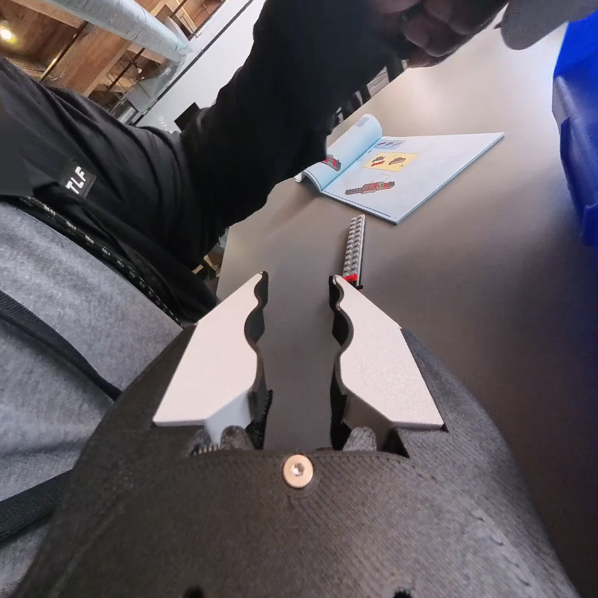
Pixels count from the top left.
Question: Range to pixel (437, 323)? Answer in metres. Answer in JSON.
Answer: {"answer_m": 0.163}

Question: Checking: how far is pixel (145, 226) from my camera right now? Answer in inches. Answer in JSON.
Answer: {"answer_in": 11.0}

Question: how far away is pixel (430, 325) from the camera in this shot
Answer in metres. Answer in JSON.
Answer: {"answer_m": 0.165}

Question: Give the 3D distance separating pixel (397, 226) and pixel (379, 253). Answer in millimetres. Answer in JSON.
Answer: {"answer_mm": 36}

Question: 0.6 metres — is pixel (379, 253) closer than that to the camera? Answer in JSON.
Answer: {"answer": true}

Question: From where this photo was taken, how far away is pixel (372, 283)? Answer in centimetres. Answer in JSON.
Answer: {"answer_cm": 21.8}

